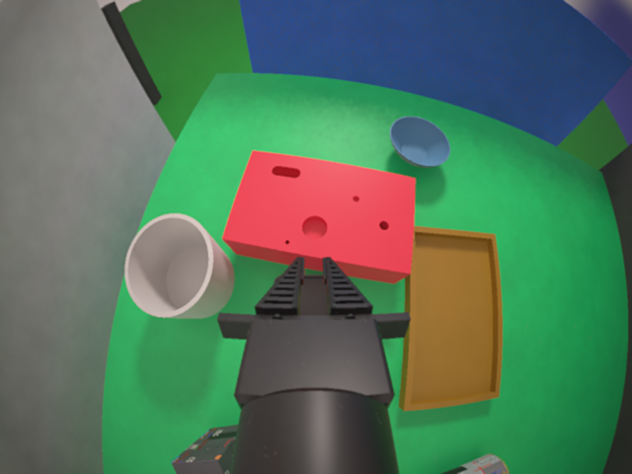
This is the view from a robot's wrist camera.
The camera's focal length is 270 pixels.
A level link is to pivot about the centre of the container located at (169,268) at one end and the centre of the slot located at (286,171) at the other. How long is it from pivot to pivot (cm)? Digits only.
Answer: 16.5
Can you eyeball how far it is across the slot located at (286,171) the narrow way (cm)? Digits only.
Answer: 1.4
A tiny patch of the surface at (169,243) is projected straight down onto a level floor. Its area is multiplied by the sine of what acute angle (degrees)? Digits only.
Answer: 3
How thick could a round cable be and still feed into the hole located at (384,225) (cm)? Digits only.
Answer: 1.1
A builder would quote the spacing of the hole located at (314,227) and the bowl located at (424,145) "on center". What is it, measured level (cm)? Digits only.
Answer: 21.7
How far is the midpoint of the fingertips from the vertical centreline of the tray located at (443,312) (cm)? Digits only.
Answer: 18.6
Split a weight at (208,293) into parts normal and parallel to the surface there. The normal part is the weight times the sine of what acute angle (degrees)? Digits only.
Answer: 1
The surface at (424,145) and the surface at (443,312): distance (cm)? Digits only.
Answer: 25.7
